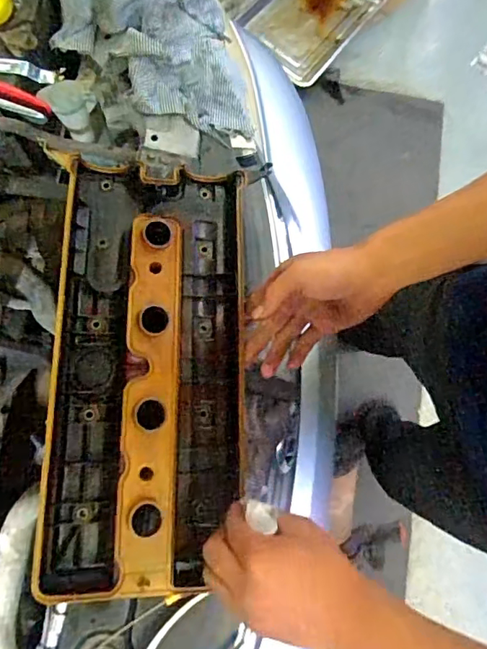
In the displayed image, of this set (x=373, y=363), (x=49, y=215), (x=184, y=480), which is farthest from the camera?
(x=373, y=363)

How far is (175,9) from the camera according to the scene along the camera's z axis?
2.158ft

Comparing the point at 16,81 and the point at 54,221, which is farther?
the point at 54,221

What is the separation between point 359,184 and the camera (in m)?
1.554

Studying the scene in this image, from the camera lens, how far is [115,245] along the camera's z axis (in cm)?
58.3

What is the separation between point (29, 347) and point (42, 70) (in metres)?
0.484

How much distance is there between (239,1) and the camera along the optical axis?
1.684 metres

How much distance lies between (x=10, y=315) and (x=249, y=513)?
597mm

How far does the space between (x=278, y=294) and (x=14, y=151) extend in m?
0.428

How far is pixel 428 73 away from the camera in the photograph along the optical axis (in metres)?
1.773

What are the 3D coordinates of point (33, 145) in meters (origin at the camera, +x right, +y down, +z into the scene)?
(-0.282, -0.243, 0.668)

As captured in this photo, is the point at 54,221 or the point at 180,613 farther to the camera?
the point at 54,221

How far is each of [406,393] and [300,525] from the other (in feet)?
2.452

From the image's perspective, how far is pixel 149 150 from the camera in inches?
26.20

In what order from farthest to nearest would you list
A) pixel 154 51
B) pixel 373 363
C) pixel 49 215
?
pixel 373 363 → pixel 49 215 → pixel 154 51

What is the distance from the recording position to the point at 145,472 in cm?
52.2

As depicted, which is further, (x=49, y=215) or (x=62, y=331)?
(x=49, y=215)

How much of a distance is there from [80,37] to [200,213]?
0.306 metres

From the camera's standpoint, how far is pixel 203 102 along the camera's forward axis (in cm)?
69.0

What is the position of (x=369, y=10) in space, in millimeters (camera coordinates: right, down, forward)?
(440, -1119, 1752)

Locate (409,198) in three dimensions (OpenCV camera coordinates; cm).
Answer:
(50.6, -39.9, 159.9)

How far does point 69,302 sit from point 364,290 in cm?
30.5

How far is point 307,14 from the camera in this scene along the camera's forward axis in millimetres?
1696
